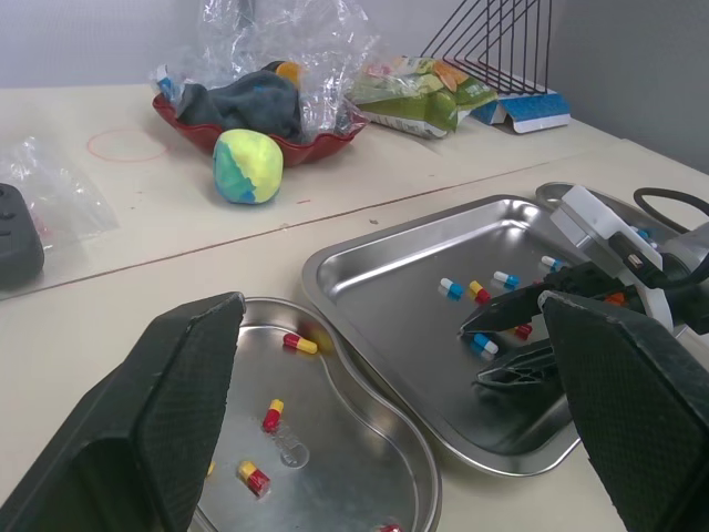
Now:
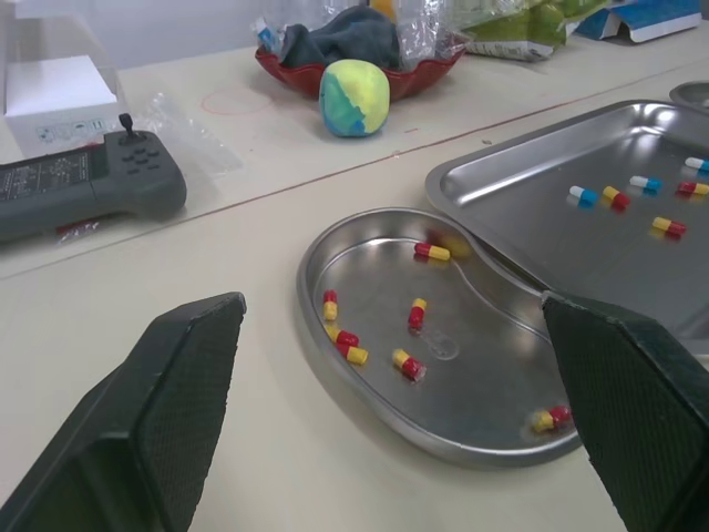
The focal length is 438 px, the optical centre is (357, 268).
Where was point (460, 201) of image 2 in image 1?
[335, 289]
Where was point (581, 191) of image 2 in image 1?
[449, 283]
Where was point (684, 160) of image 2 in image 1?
[540, 257]
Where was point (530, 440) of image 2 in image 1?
out of view
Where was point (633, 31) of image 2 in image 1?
[515, 123]
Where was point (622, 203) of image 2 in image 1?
[483, 299]
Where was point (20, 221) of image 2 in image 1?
out of view
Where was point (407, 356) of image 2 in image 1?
[253, 468]
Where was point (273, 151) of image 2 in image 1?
[156, 211]
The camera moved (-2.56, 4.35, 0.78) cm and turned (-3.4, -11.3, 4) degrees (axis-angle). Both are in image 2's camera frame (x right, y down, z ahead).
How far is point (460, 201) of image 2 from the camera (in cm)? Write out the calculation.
Same point in image 1: (335, 289)
Lens distortion: small
With the camera's turn undone = (335, 289) rotated by (3.4, 11.3, -4) degrees = (422, 261)
Disparity in y = 261 - 201 = 60 px
Pixels from centre = 261 - 268 = -7 px
Depth = (focal length × move down - pixels from centre × move ahead) / disparity = (438 × 4.35 - (-7) × 0.78) / 60 = (1905.3 - (-5.46)) / 60 = 1910.76 / 60 = 31.8 cm
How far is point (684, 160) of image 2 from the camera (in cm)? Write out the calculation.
Same point in image 1: (540, 257)
Lens distortion: small
With the camera's turn undone = (540, 257) rotated by (3.4, 11.3, -4) degrees = (651, 211)
Disparity in y = 211 - 160 = 51 px
Pixels from centre = 211 - 268 = -57 px
Depth = (focal length × move down - pixels from centre × move ahead) / disparity = (438 × 4.35 - (-57) × 0.78) / 51 = (1905.3 - (-44.46)) / 51 = 1949.76 / 51 = 38.2 cm
